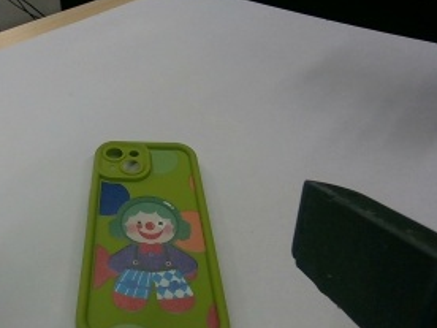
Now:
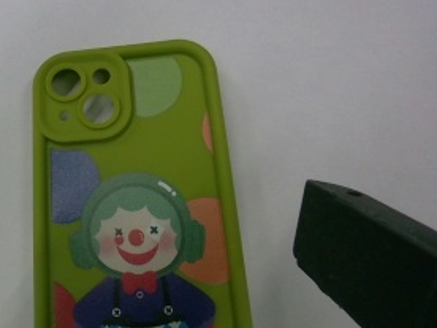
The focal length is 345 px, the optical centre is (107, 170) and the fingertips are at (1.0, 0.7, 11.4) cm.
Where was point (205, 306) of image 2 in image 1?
[191, 263]
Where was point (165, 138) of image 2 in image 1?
[168, 183]
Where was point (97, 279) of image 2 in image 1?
[124, 245]
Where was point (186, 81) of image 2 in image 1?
[180, 161]
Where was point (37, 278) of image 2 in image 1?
[86, 241]
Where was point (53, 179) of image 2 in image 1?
[101, 195]
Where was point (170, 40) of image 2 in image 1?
[172, 142]
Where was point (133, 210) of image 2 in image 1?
[148, 213]
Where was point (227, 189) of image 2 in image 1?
[203, 207]
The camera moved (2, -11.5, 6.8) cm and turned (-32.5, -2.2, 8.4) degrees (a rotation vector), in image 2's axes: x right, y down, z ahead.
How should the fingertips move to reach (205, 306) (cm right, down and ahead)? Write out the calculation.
Match in image 1: (191, 263)
Lens distortion: small
With the camera's turn undone = (191, 263) rotated by (32.5, 2.2, -8.4) degrees = (206, 47)
Disparity in y = 47 - 306 = -259 px
Pixels from centre = 47 - 170 = -123 px
Depth = (focal length * move down - pixels from centre * move ahead) / disparity = (345 * (-11.5) - (-123) * 6.8) / (-259) = (-3967.5 - (-836.4)) / (-259) = -3131.1 / (-259) = 12.1 cm
Right of the camera = (x - centre x) * depth / focal length = (205 - 107) * 12.1 / 345 = 3.4 cm
Down from the camera = (y - centre y) * depth / focal length = (306 - 170) * 12.1 / 345 = 4.8 cm
Offset = (right, down, depth) - fingertips = (3.4, 4.8, 12.1) - (1.0, 0.7, 11.4) = (2.4, 4.1, 0.7) cm
Between the fingers? no
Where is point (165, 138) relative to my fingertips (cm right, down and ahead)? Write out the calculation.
Match in image 1: (168, 183)
Lens distortion: small
With the camera's turn undone = (168, 183) rotated by (32.5, 2.2, -8.4) degrees = (179, -45)
Disparity in y = -45 - 138 = -183 px
Pixels from centre = -45 - 170 = -215 px
Depth = (focal length * move down - pixels from centre * move ahead) / disparity = (345 * (-11.5) - (-215) * 6.8) / (-183) = (-3967.5 - (-1462)) / (-183) = -2505.5 / (-183) = 13.7 cm
Right of the camera = (x - centre x) * depth / focal length = (165 - 107) * 13.7 / 345 = 2.3 cm
Down from the camera = (y - centre y) * depth / focal length = (138 - 170) * 13.7 / 345 = -1.3 cm
Offset = (right, down, depth) - fingertips = (2.3, -1.3, 13.7) - (1.0, 0.7, 11.4) = (1.3, -2.0, 2.3) cm
Between the fingers? no
